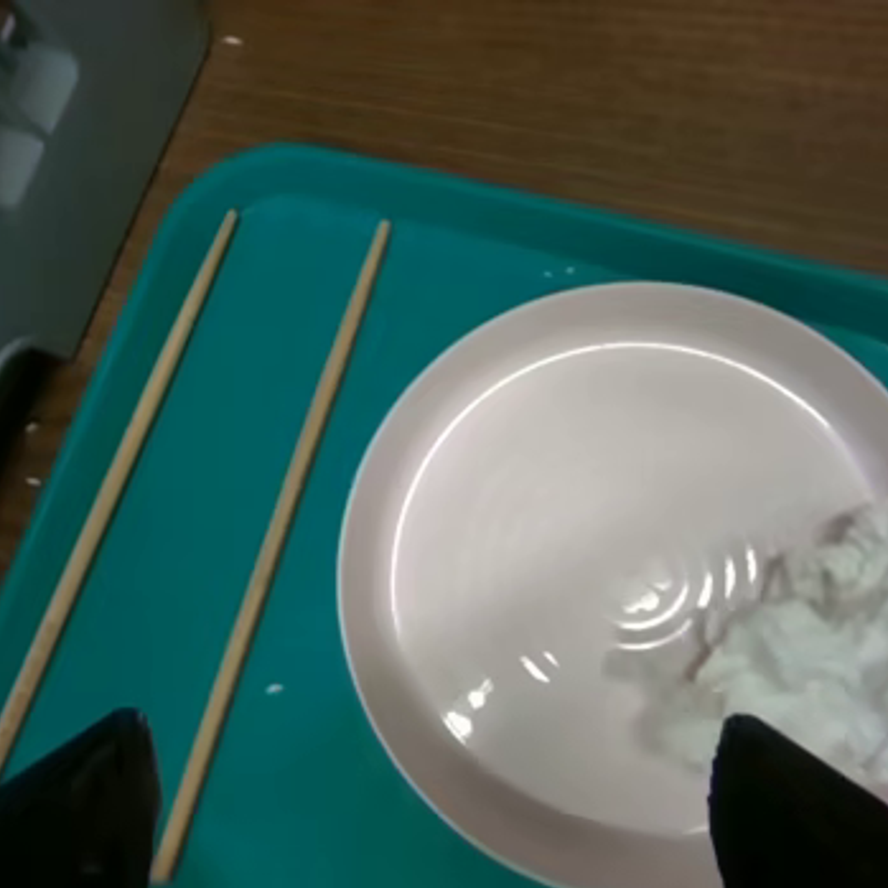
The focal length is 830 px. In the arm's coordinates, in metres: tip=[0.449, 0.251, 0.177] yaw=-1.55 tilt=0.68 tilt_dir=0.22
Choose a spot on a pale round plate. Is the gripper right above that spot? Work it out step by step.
Pale round plate: at (645, 431)
Spot straight below the gripper: (518, 690)
Error right in the image ≈ 0.043 m
Error up in the image ≈ 0.083 m
Image right, in the arm's axes = (cos(yaw), sin(yaw)) = (cos(-1.55), sin(-1.55)) = (0.021, -1.000)
Image up, in the arm's axes = (-sin(yaw), cos(yaw)) = (1.000, 0.021)
Move = error right · image right + error up · image up = 0.043 · (0.021, -1.000) + 0.083 · (1.000, 0.021) = (0.084, -0.041) m
Target = tip + move = (0.449, 0.251) + (0.084, -0.041) = (0.533, 0.210) m
Length of the move = √(0.084² + (-0.041)²) = 0.093 m
Lined up (within 0.02 m)? 0.093 ≥ 0.02, so no
